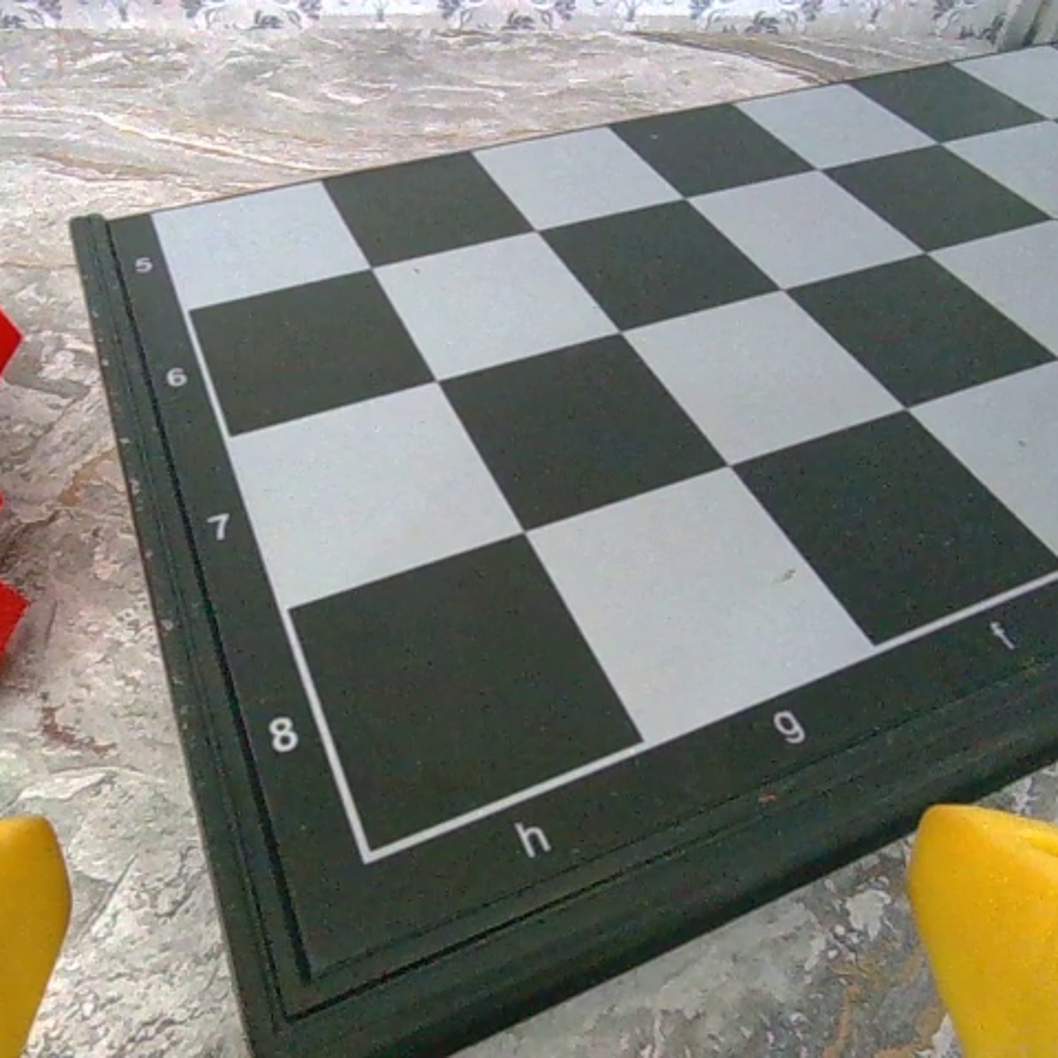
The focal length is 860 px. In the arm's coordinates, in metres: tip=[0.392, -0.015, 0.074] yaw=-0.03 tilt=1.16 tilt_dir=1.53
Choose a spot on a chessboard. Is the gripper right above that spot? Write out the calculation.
Chessboard: pixel (655, 441)
Spot straight below the gripper: (488, 900)
Error right in the picture ≈ 0.031 m
Error up in the picture ≈ 0.079 m
Picture right, in the arm's axes = (cos(yaw), sin(yaw)) = (cos(-0.03), sin(-0.03)) = (1.000, -0.030)
Picture up, in the arm's axes = (-sin(yaw), cos(yaw)) = (0.030, 1.000)
Move = error right × picture right + error up × picture up = 0.031 × (1.000, -0.030) + 0.079 × (0.030, 1.000) = (0.033, 0.078) m
Target = tip + move = (0.392, -0.015) + (0.033, 0.078) = (0.425, 0.063) m
Distance to move = √(0.033² + 0.078²) = 0.085 m
Lined up (within 0.02 m)? 0.085 ≥ 0.02, so no
